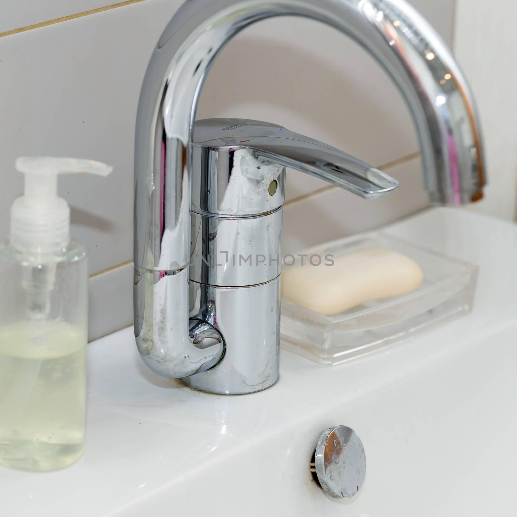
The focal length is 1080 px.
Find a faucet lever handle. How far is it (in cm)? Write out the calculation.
Location: (296, 154)
Edges: (196, 121), (396, 186)
Size in the image = √((396 − 196)² + (186 − 121)²) = 210 px
Actual size ≈ 10.2 cm
Depth = focal length × actual size / size in the image = 1080 × 10.2 / 210 = 52.5 cm
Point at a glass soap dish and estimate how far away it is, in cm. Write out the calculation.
Location: (379, 314)
Edges: (280, 342), (477, 269)
Size in the image = √((477 − 280)² + (342 − 269)²) = 210 px
Actual size ≈ 12.5 cm
Depth = focal length × actual size / size in the image = 1080 × 12.5 / 210 = 64.3 cm
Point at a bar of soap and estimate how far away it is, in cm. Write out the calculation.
Location: (351, 280)
Edges: (281, 291), (420, 269)
Size in the image = √((420 − 281)² + (291 − 269)²) = 141 px
Actual size ≈ 8.4 cm
Depth = focal length × actual size / size in the image = 1080 × 8.4 / 141 = 64.3 cm
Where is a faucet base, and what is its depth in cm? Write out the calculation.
Location: (240, 336)
Edges: (237, 394), (244, 287)
Size in the image = √((244 − 237)² + (394 − 287)²) = 107 px
Actual size ≈ 5.7 cm
Depth = focal length × actual size / size in the image = 1080 × 5.7 / 107 = 57.5 cm
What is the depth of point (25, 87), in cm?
55.6
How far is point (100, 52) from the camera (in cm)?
58.0
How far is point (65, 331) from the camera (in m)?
0.506
